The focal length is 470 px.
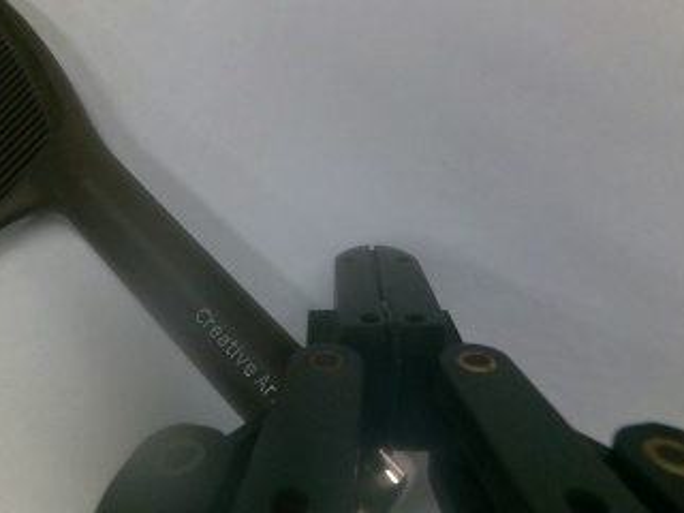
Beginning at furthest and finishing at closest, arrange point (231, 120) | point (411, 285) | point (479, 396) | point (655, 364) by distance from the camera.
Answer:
point (231, 120) → point (655, 364) → point (411, 285) → point (479, 396)

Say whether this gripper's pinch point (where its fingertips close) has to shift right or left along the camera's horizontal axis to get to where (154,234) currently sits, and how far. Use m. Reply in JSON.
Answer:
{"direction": "left", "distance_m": 0.043}

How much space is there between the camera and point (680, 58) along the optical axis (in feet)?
0.424

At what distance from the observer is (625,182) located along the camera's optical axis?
4.71 inches

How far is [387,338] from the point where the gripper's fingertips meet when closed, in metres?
0.035

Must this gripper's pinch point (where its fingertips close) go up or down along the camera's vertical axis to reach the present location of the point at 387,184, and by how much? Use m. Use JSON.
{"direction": "up", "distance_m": 0.025}

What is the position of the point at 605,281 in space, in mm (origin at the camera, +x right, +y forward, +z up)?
(63, 113, -6)

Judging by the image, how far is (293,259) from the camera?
0.383 ft

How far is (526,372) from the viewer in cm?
10.7

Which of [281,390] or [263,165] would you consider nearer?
[281,390]

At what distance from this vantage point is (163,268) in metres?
0.089

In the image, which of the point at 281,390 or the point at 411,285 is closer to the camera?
the point at 281,390

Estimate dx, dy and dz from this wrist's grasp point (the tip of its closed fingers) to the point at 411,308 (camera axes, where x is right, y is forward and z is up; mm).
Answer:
(6, -32, -3)

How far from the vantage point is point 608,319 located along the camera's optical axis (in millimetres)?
110

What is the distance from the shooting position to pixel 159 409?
0.108 meters

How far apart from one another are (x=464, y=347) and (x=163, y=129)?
0.333 feet

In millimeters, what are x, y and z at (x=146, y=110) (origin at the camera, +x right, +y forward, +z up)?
(-56, 131, 42)

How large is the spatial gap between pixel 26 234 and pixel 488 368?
4.73 inches

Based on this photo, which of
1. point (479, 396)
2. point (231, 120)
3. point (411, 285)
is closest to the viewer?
point (479, 396)

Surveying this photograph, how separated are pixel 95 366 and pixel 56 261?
0.099ft

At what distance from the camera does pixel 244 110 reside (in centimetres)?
13.0

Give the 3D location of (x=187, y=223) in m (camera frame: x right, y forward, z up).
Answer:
(-0.041, 0.121, 0.009)

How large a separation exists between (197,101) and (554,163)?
0.099 meters

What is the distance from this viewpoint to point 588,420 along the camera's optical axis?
104 millimetres

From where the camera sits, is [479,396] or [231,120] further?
[231,120]

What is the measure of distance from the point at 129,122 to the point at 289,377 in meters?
0.099

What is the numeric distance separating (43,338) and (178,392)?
0.038 meters
